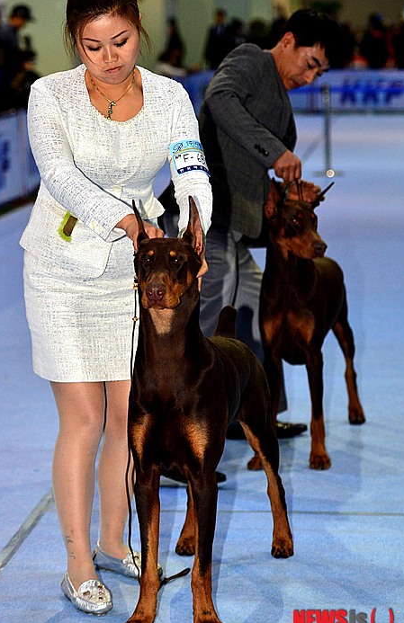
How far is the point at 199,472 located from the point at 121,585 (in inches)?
26.2

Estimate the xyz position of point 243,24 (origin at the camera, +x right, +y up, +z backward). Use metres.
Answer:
(1.07, 7.41, -28.67)

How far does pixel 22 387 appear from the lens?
5473mm

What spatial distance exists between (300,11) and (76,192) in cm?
176

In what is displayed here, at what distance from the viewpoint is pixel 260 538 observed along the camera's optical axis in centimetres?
358

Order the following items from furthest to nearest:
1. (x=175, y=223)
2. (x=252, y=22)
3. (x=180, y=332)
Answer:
(x=252, y=22) → (x=175, y=223) → (x=180, y=332)

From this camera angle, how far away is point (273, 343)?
4.21 m

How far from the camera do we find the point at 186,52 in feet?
88.5

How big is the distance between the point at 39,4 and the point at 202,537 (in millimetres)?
15112

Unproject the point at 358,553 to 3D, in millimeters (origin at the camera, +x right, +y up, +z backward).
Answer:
(485, -750, -3455)

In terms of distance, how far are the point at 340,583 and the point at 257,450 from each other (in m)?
0.45

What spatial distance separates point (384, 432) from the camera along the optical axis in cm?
471

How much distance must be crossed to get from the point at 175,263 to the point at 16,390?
3001 millimetres

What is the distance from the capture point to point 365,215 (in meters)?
11.1

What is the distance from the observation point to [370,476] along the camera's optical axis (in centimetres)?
419

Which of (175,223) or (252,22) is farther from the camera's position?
(252,22)

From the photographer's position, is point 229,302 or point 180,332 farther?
point 229,302

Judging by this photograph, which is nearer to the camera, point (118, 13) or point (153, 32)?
point (118, 13)

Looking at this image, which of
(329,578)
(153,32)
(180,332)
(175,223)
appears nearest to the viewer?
(180,332)

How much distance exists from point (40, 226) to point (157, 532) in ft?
2.84

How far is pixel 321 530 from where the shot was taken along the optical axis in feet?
12.0

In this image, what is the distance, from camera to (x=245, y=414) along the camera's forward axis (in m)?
3.22

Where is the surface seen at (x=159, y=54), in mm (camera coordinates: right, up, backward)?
(-855, 5206, -22453)
